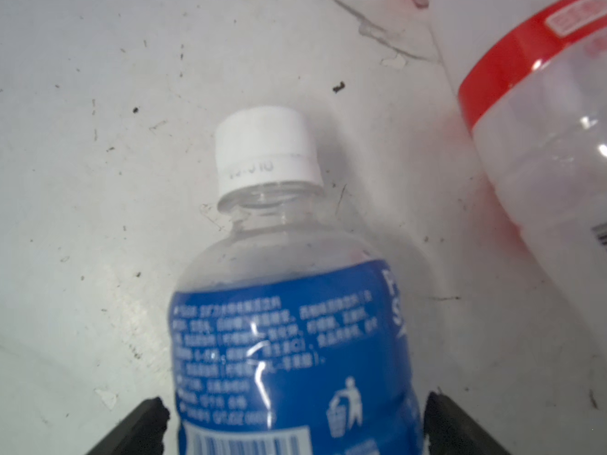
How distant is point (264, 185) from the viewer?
7.5 centimetres

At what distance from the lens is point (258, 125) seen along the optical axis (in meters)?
0.081

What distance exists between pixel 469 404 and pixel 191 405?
0.109m

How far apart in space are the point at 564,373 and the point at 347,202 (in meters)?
0.106

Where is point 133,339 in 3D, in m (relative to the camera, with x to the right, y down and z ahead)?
(-0.066, 0.041, 0.115)

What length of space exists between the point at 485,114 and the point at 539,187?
2.8 cm

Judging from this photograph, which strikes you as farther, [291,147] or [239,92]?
[239,92]

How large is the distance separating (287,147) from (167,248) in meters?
0.070

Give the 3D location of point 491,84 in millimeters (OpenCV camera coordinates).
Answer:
(59, -42, 102)

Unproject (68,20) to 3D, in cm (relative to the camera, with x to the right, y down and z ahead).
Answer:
(-10.0, -8.1, 12.9)

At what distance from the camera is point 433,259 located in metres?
0.125

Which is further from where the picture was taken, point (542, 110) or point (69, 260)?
point (69, 260)

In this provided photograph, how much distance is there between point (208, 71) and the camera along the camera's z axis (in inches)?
5.09

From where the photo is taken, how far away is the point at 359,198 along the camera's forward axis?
126mm

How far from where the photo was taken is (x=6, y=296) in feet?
0.373

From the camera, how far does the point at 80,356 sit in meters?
0.113

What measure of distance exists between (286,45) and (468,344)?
13.6 centimetres

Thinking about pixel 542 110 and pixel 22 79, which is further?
pixel 22 79

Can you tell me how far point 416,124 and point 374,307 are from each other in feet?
0.300

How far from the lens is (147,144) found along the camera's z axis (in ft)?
0.407

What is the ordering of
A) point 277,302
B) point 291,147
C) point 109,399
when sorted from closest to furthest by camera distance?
1. point 277,302
2. point 291,147
3. point 109,399

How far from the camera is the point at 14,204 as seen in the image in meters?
0.118

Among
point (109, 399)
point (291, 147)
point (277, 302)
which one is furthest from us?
point (109, 399)
